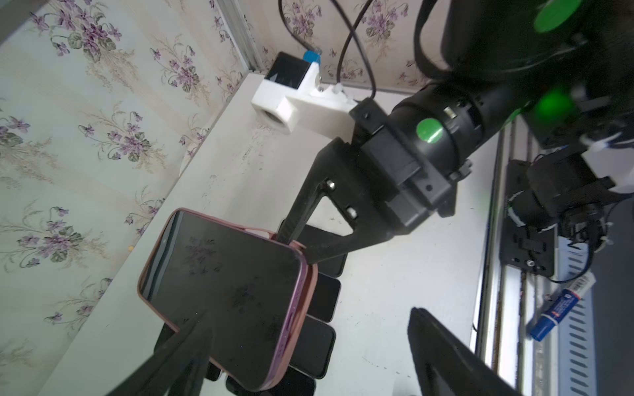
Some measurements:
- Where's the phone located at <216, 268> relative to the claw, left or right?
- Left.
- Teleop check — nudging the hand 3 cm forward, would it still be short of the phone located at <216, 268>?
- Yes.
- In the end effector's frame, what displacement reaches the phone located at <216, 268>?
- 6.5 cm to the left, 2.2 cm down, 5.1 cm forward.
